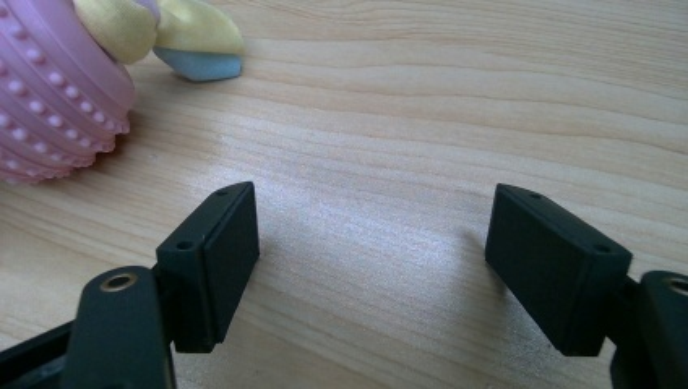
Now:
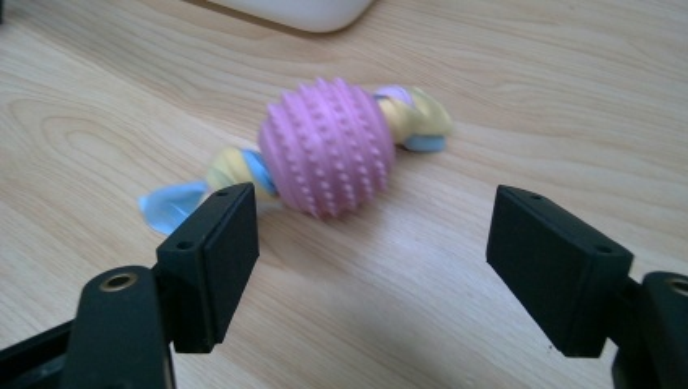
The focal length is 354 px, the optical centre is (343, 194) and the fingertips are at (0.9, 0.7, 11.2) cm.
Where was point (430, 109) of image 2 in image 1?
[197, 14]
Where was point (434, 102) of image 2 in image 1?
[205, 7]
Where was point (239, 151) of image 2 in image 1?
out of view
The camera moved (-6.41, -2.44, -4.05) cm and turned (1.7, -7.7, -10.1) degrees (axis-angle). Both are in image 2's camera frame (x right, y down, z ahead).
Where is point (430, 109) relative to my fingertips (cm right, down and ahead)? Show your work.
Same point in image 1: (197, 14)
Lens distortion: small
Corrected for the turn = (197, 14) rotated by (-1.7, 7.7, 10.1) degrees = (282, 16)
Parallax in x = 282 - 430 = -148 px
Pixels from centre = 282 - 343 = -61 px
Depth = (focal length * move right - pixels from centre * move ahead) / parallax = (354 * (-6.41) - (-61) * (-4.05)) / (-148) = (-2269.14 - 247.05) / (-148) = -2516.19 / (-148) = 17.0 cm
Right of the camera = (x - centre x) * depth / focal length = (430 - 343) * 17.0 / 354 = 4.2 cm
Down from the camera = (y - centre y) * depth / focal length = (109 - 194) * 17.0 / 354 = -4.1 cm
Offset = (right, down, depth) - fingertips = (4.2, -4.1, 17.0) - (0.9, 0.7, 11.2) = (3.3, -4.8, 5.8) cm
Between the fingers? no
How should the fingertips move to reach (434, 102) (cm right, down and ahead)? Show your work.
Same point in image 1: (205, 7)
Lens distortion: small
Corrected for the turn = (205, 7) rotated by (-1.7, 7.7, 10.1) degrees = (290, 10)
Parallax in x = 290 - 434 = -144 px
Pixels from centre = 290 - 343 = -53 px
Depth = (focal length * move right - pixels from centre * move ahead) / parallax = (354 * (-6.41) - (-53) * (-4.05)) / (-144) = (-2269.14 - 214.65) / (-144) = -2483.79 / (-144) = 17.2 cm
Right of the camera = (x - centre x) * depth / focal length = (434 - 343) * 17.2 / 354 = 4.4 cm
Down from the camera = (y - centre y) * depth / focal length = (102 - 194) * 17.2 / 354 = -4.5 cm
Offset = (right, down, depth) - fingertips = (4.4, -4.5, 17.2) - (0.9, 0.7, 11.2) = (3.5, -5.2, 6.0) cm
Between the fingers? no
